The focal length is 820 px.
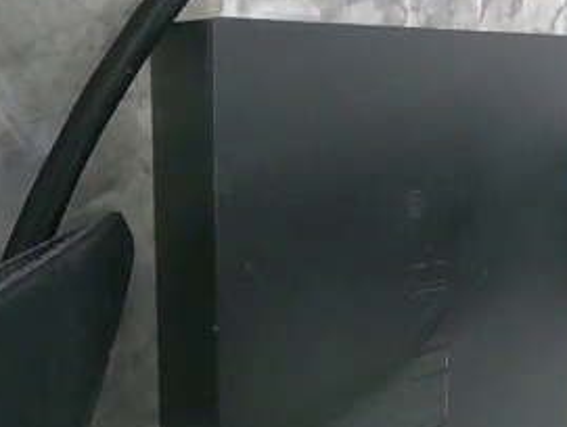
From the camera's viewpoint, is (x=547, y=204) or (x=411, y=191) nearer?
(x=411, y=191)

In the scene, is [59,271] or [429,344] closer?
[59,271]

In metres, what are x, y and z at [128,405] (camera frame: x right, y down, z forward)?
(-0.029, 0.037, 0.166)

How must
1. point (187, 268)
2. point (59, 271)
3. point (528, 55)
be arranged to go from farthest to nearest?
point (528, 55) → point (187, 268) → point (59, 271)

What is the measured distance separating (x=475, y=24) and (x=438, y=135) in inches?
2.22

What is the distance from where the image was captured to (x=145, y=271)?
0.535ft

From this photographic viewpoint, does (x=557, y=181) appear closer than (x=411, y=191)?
No

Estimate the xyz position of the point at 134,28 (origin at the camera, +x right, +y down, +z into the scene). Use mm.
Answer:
(-27, -34, 152)

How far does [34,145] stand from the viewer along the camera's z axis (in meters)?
0.15

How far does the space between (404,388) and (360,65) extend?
63 mm

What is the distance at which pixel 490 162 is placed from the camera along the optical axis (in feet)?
0.56

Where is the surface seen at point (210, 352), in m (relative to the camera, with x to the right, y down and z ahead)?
(-0.012, 0.023, 0.140)

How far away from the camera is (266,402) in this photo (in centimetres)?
14.5

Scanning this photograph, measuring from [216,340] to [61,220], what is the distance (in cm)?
3.8

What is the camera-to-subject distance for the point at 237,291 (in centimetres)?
13.9

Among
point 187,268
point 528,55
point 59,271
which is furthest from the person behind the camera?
point 528,55

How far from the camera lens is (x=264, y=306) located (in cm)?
14.2

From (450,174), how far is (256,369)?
0.181ft

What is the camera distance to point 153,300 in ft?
0.54

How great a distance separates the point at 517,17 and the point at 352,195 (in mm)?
92

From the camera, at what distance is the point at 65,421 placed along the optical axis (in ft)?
0.43

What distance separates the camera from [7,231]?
0.15 m

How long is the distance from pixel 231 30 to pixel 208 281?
41 millimetres
